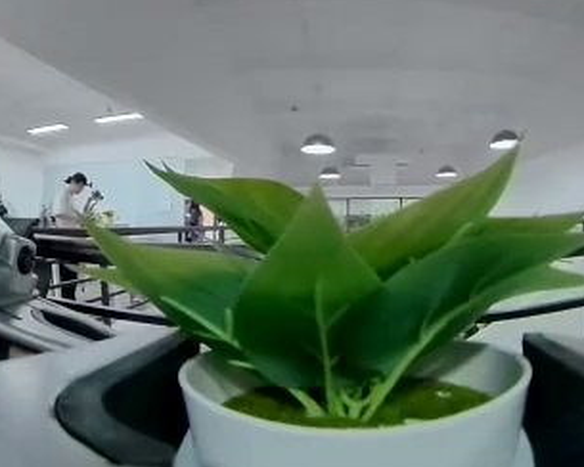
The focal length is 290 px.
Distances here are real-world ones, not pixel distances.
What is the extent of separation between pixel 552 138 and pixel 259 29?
5.02 metres

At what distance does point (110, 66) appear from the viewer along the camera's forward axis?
219.5 cm

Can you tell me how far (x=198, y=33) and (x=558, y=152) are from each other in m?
5.99

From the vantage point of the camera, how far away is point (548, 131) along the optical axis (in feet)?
11.42

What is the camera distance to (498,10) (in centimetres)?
223.6

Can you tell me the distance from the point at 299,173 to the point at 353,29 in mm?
4823

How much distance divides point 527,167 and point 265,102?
5.46 metres

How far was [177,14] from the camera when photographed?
2681mm

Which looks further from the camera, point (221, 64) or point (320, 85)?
point (320, 85)

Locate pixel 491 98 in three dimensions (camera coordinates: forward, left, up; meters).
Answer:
(4.177, -3.656, 2.511)

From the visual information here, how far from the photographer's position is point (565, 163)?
3399mm

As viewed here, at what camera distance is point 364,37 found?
10.812 feet

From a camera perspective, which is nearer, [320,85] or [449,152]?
[320,85]

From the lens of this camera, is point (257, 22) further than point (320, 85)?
No

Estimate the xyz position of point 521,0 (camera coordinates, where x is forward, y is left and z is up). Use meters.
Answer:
(1.967, -2.506, 2.656)

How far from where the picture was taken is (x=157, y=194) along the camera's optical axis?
5861 mm

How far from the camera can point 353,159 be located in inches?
265.21
